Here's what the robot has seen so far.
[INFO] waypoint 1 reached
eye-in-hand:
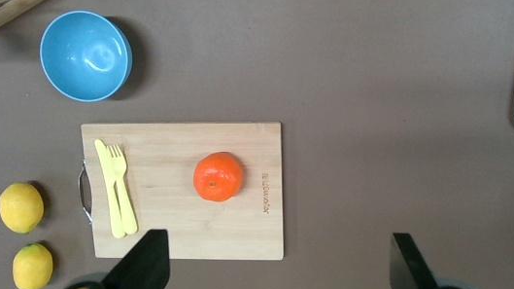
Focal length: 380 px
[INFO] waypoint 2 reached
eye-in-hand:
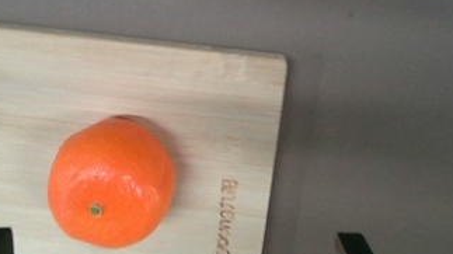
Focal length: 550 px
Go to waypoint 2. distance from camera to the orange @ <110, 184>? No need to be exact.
304 millimeters
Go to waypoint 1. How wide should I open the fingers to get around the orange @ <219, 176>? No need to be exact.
77 millimeters
